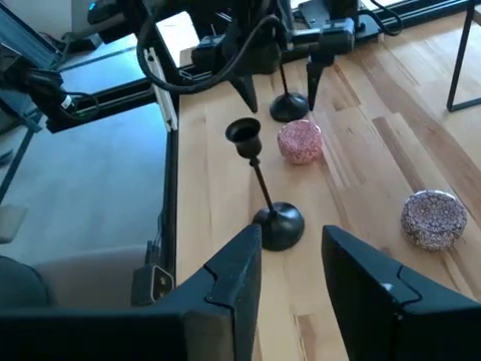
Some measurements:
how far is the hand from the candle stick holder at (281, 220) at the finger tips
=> around 29.1 cm
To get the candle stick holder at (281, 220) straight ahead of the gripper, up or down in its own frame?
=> down
